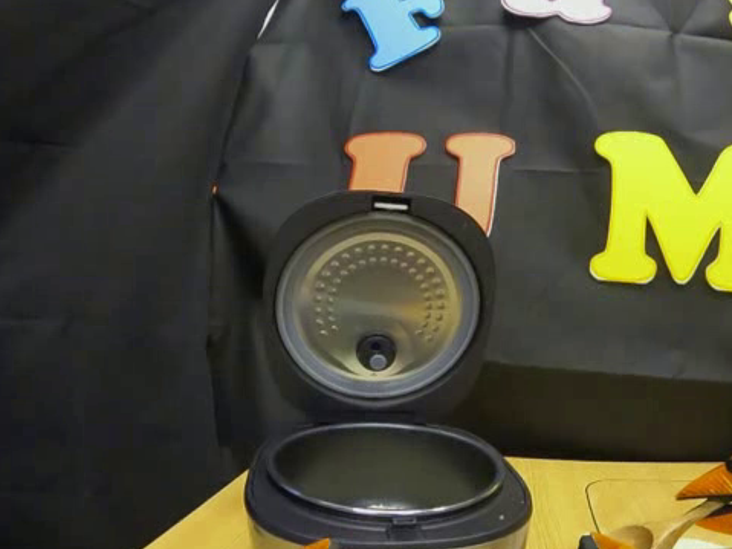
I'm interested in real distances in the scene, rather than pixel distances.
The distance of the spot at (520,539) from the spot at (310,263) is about 30.1 centimeters.
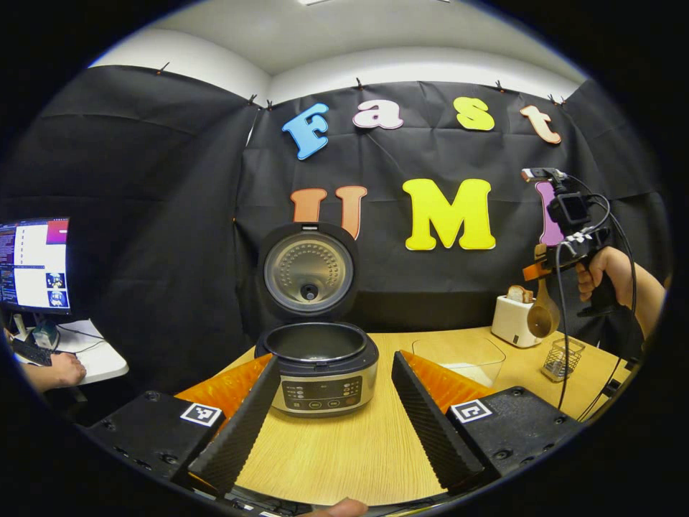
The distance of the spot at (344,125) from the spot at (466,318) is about 101.6 centimeters.
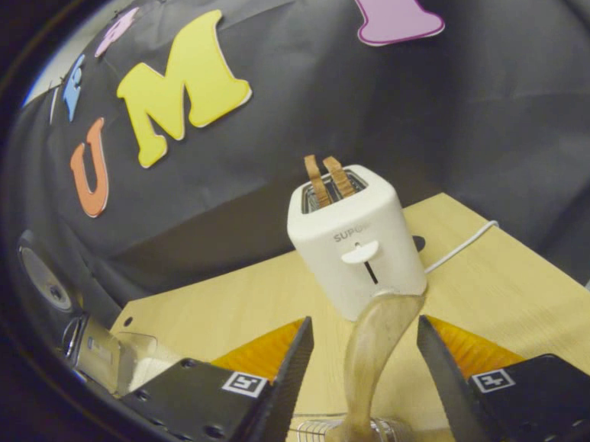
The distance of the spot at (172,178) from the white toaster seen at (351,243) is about 47.8 centimeters.
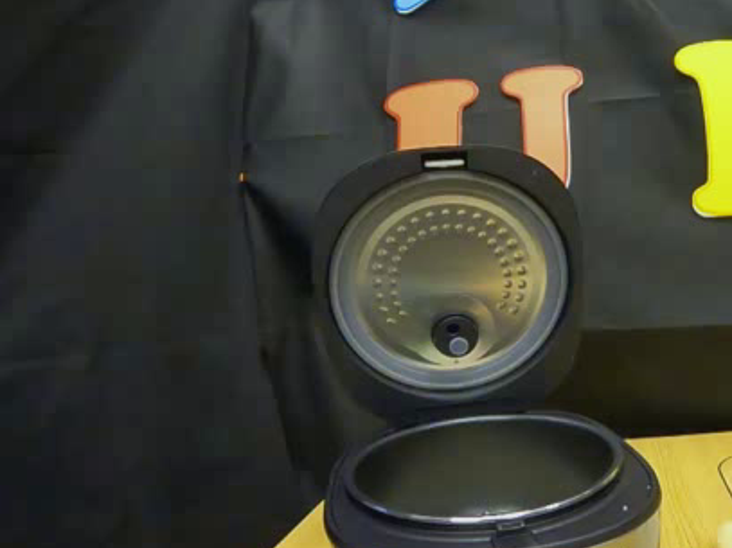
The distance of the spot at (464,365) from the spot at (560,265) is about 11.8 centimeters.
